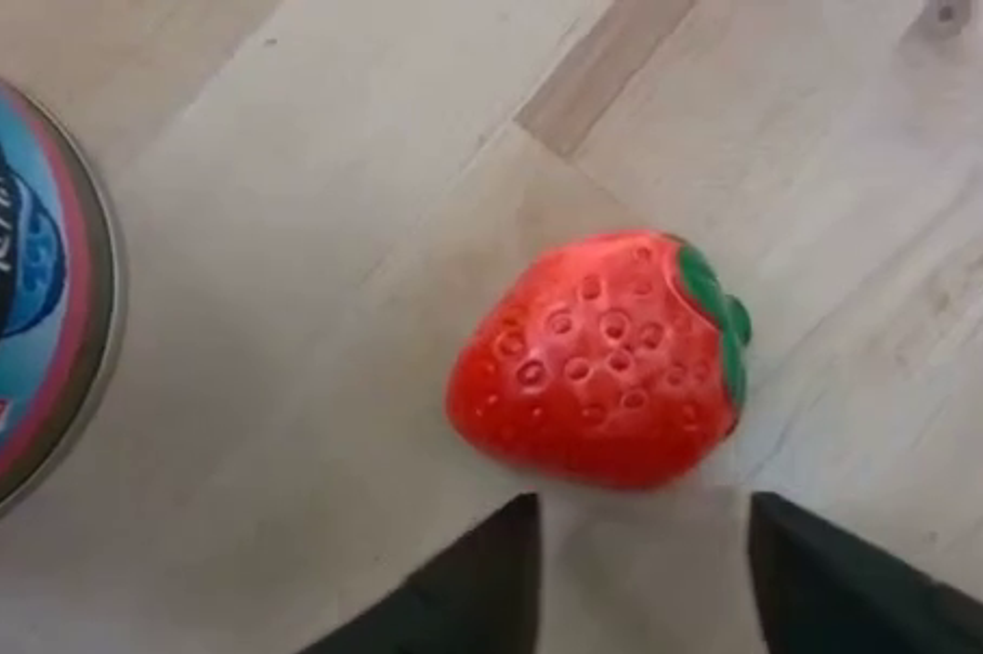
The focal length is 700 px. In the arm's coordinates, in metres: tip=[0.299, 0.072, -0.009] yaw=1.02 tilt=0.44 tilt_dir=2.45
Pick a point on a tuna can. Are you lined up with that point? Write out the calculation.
Tuna can: at (1, 241)
Spot straight below the gripper: (644, 515)
Offset right in the picture ~ -0.087 m
Offset up in the picture ~ 0.038 m
Picture right, in the arm's axes = (cos(yaw), sin(yaw)) = (cos(1.02), sin(1.02)) = (0.523, 0.852)
Picture up, in the arm's axes = (-sin(yaw), cos(yaw)) = (-0.852, 0.523)
Move = offset right * picture right + offset up * picture up = -0.087 * (0.523, 0.852) + 0.038 * (-0.852, 0.523) = (-0.078, -0.054) m
Goal = tip + move = (0.299, 0.072) + (-0.078, -0.054) = (0.221, 0.018) m
Length of the move = sqrt((-0.078)**2 + (-0.054)**2) = 0.095 m
Lined up (within 0.02 m)? 0.095 >= 0.02, so no
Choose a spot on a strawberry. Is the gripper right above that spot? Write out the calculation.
Strawberry: at (596, 380)
Spot straight below the gripper: (644, 515)
Offset right in the picture ~ -0.009 m
Offset up in the picture ~ 0.021 m
Picture right, in the arm's axes = (cos(yaw), sin(yaw)) = (cos(1.02), sin(1.02)) = (0.523, 0.852)
Picture up, in the arm's axes = (-sin(yaw), cos(yaw)) = (-0.852, 0.523)
Move = offset right * picture right + offset up * picture up = -0.009 * (0.523, 0.852) + 0.021 * (-0.852, 0.523) = (-0.023, 0.003) m
Goal = tip + move = (0.299, 0.072) + (-0.023, 0.003) = (0.276, 0.075) m
Length of the move = sqrt((-0.023)**2 + 0.003**2) = 0.023 m
Lined up (within 0.02 m)? 0.023 >= 0.02, so no
